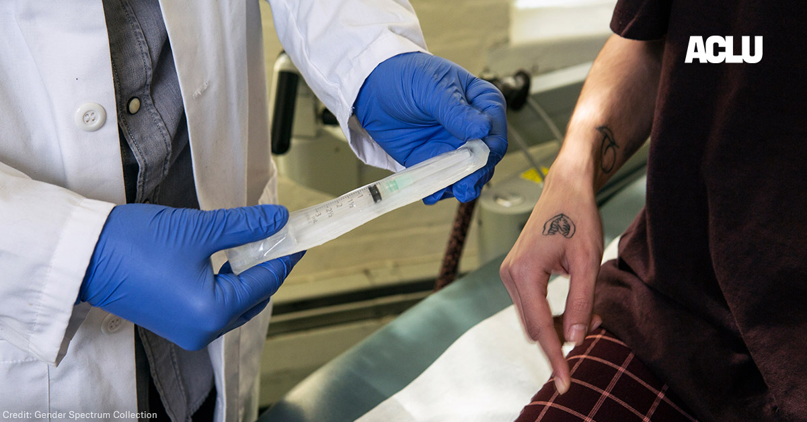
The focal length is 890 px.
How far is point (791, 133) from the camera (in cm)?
69.0
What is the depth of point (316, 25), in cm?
79.3
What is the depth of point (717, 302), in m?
0.714
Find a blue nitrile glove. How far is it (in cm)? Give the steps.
Position in the image: (181, 269)
Edges: (85, 275), (296, 262)
Apparent span = √((296 - 85)² + (275 - 262)²) = 211 px
Physical span ≈ 15.4 cm
Depth = focal length · physical span / apparent span = 890 · 15.4 / 211 = 65.0 cm
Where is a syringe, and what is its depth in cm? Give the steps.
Position in the image: (362, 205)
Edges: (231, 263), (488, 149)
Apparent span = √((488 - 231)² + (263 - 149)²) = 281 px
Physical span ≈ 22.0 cm
Depth = focal length · physical span / apparent span = 890 · 22.0 / 281 = 69.7 cm
